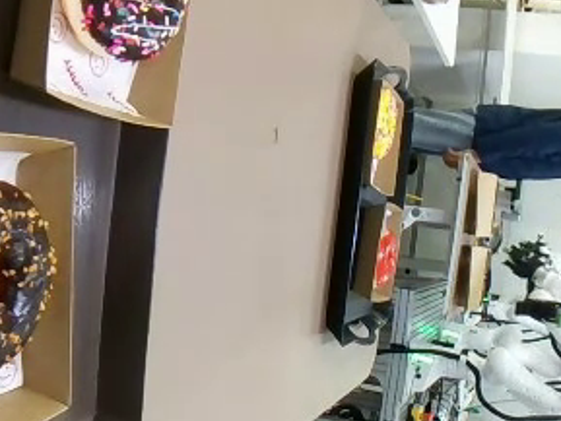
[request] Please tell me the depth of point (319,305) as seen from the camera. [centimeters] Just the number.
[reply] 87.4
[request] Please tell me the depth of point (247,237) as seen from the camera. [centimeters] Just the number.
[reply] 65.3
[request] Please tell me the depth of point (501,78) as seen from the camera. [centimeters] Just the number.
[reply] 405.0
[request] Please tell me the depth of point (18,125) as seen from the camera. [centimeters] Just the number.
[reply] 35.5
